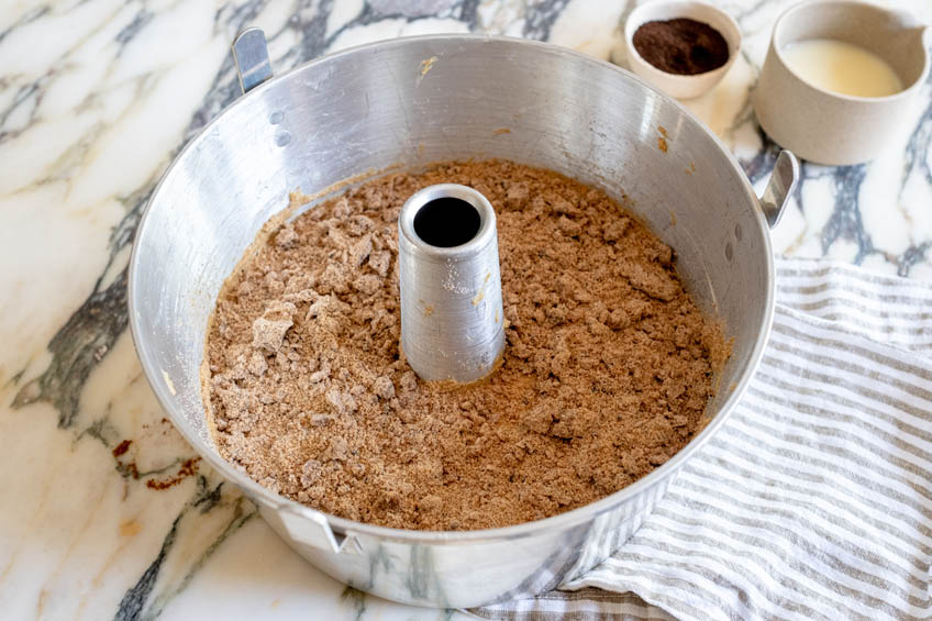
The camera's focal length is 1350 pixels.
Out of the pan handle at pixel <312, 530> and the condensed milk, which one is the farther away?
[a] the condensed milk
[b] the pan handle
[a] the condensed milk
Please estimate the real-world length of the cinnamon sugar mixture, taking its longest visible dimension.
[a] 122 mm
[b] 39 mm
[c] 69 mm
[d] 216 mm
[d] 216 mm
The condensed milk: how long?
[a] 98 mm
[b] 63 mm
[b] 63 mm
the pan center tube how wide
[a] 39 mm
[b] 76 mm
[a] 39 mm
